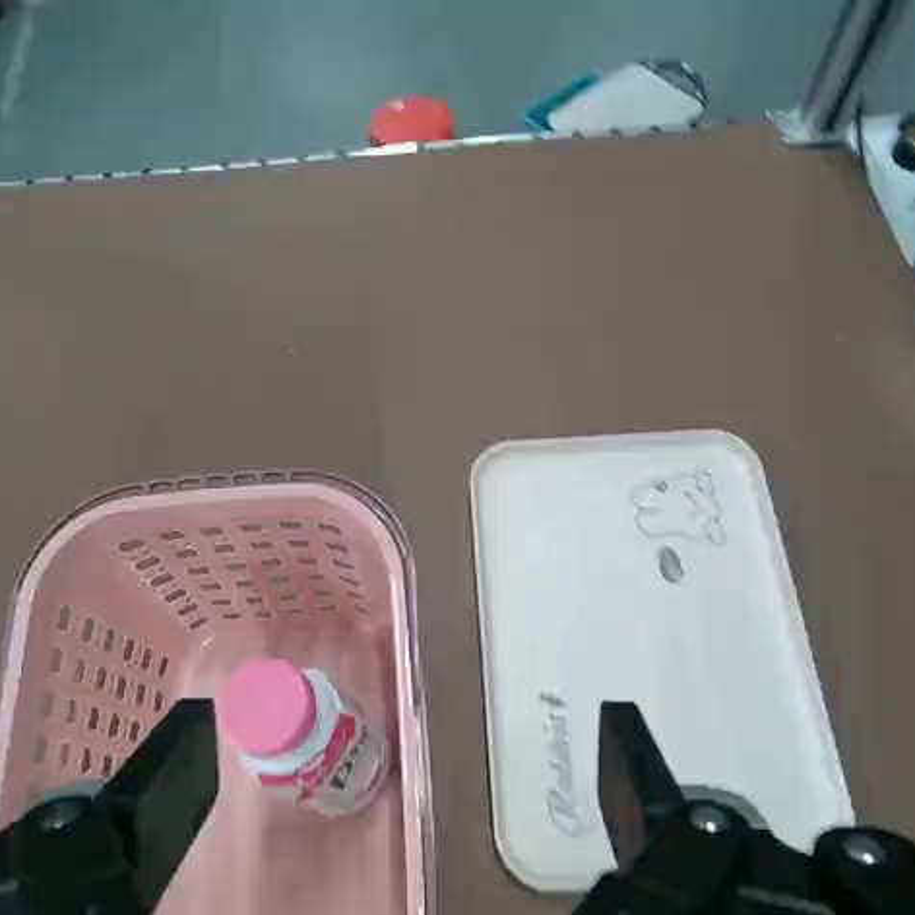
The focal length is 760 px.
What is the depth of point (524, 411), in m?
0.607
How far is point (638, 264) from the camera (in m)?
0.672
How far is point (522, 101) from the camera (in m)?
1.881
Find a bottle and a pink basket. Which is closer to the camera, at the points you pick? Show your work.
Bottle: pixel (313, 751), depth ≈ 33.0 cm
Pink basket: pixel (169, 582), depth ≈ 45.7 cm
Comparison: 33.0 < 45.7
Answer: bottle
